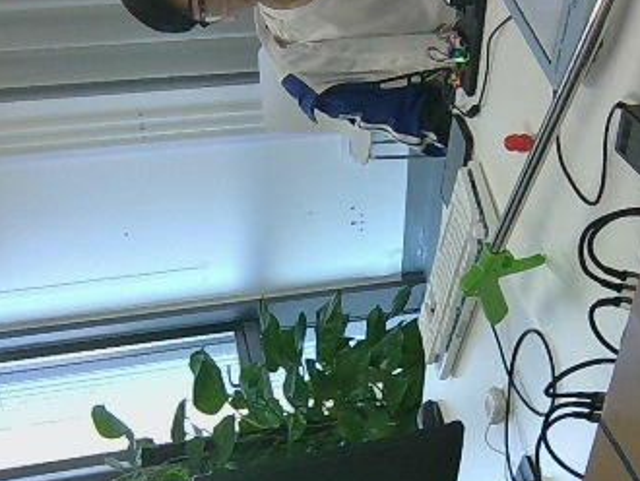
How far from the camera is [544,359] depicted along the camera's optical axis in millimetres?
1112

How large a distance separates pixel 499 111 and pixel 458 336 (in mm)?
419

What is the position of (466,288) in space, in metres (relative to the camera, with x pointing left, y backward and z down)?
(-0.171, -1.046, 0.055)

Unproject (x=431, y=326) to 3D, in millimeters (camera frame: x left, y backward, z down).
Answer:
(-189, -1516, 146)

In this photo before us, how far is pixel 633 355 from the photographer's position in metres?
0.73

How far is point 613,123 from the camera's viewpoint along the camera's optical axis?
34.18 inches

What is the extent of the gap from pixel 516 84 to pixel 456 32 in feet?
0.64

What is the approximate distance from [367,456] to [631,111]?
0.48 meters

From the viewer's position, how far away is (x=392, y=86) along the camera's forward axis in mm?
1620

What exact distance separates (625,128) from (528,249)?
353mm

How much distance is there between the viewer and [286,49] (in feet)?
5.21

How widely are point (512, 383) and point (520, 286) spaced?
15.1 cm

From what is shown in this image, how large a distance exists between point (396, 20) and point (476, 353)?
1.866 ft

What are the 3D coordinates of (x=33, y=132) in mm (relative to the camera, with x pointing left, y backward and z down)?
(1087, -3616, -405)

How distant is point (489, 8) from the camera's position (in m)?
1.17

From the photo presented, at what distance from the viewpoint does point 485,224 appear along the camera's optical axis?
3.980ft

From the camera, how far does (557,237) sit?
1.04 m

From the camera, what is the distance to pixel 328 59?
156.6 cm
